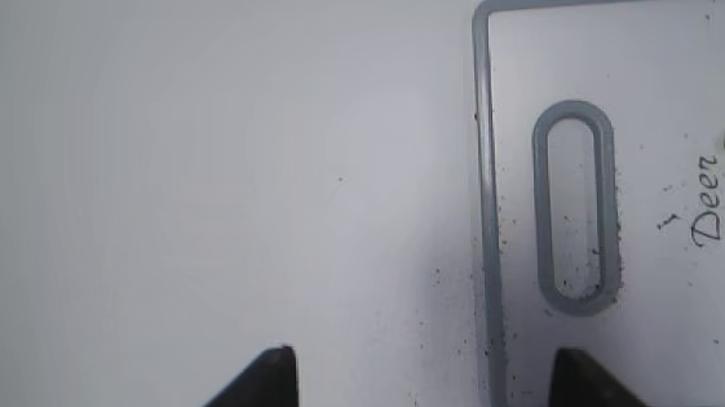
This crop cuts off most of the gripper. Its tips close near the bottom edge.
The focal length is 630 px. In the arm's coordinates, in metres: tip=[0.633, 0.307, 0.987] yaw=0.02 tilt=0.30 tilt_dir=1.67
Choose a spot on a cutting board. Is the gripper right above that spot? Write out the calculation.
Cutting board: at (702, 330)
Where the gripper would land: (427, 267)
Offset right in the image ≈ 0.136 m
Offset up in the image ≈ -0.029 m
Image right, in the arm's axes = (cos(yaw), sin(yaw)) = (cos(0.02), sin(0.02)) = (1.000, 0.020)
Image up, in the arm's axes = (-sin(yaw), cos(yaw)) = (-0.020, 1.000)
Move = offset right · image right + offset up · image up = 0.136 · (1.000, 0.020) + (-0.029) · (-0.020, 1.000) = (0.137, -0.026) m
Goal = tip + move = (0.633, 0.307) + (0.137, -0.026) = (0.770, 0.281) m
Distance to move = √(0.137² + (-0.026)²) = 0.139 m
Lined up (within 0.02 m)? 0.139 ≥ 0.02, so no
